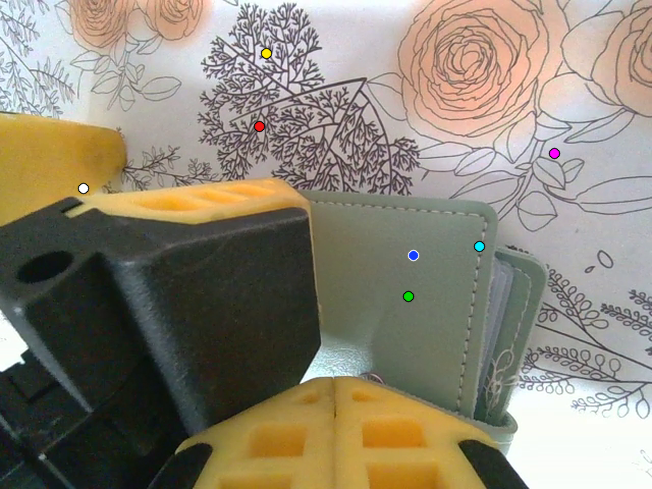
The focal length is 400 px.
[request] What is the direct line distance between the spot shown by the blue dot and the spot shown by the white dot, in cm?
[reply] 13.0 centimetres
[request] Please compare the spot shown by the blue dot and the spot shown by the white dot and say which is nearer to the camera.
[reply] the spot shown by the blue dot
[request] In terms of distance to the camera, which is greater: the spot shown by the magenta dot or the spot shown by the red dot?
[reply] the spot shown by the red dot
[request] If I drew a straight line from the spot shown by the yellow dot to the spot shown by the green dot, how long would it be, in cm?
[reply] 8.9 centimetres
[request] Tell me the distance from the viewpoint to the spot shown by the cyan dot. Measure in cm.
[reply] 9.0 centimetres
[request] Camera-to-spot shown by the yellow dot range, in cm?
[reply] 12.7 centimetres
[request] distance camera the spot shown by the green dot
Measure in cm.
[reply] 9.6 centimetres
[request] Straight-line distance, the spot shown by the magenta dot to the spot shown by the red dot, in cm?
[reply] 8.7 centimetres
